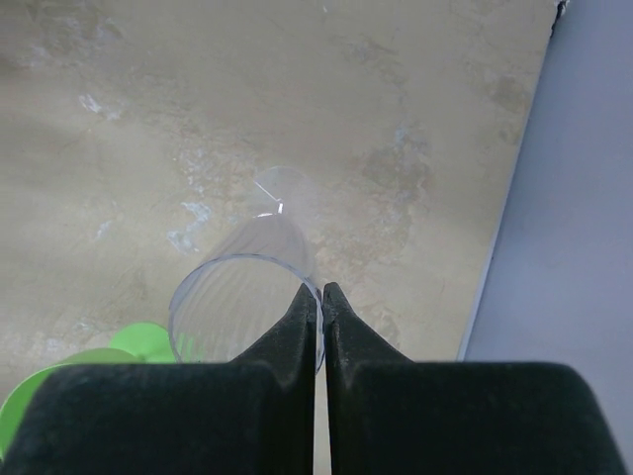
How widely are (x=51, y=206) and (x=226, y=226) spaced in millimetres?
181

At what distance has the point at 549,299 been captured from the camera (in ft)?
1.344

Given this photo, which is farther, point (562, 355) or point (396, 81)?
point (396, 81)

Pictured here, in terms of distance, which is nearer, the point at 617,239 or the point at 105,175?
the point at 617,239

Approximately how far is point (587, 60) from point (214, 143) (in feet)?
1.525

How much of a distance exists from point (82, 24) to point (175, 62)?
0.336 feet

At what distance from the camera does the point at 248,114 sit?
1.446 ft

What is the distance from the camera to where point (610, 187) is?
38.3cm

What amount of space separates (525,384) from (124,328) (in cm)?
45.3

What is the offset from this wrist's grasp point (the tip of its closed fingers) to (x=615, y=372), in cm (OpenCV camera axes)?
(24.3, 9.2, 16.8)

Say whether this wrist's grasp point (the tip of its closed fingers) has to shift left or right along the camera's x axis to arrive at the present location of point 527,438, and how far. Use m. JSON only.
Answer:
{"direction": "right", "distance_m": 0.017}

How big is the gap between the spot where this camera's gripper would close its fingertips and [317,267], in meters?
0.301

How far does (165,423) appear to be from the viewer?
0.031m

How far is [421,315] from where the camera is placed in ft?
1.545

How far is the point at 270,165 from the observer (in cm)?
44.4

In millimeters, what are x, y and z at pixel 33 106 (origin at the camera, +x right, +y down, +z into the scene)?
(-305, -143, 404)

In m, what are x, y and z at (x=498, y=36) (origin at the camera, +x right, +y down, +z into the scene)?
(0.227, -0.266, 0.495)

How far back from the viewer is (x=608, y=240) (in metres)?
0.366

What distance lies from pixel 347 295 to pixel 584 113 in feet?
1.148

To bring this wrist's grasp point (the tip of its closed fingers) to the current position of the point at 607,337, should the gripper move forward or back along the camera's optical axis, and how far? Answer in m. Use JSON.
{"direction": "forward", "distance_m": 0.184}

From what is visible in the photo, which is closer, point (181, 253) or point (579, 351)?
point (579, 351)

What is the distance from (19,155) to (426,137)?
0.453 m

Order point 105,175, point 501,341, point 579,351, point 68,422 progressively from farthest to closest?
point 501,341, point 105,175, point 579,351, point 68,422

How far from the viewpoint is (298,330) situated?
9.6 cm

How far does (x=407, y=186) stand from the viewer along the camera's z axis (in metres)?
0.471

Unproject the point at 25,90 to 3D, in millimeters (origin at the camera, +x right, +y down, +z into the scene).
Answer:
(-313, -160, 402)

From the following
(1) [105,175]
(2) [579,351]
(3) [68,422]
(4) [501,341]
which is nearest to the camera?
(3) [68,422]
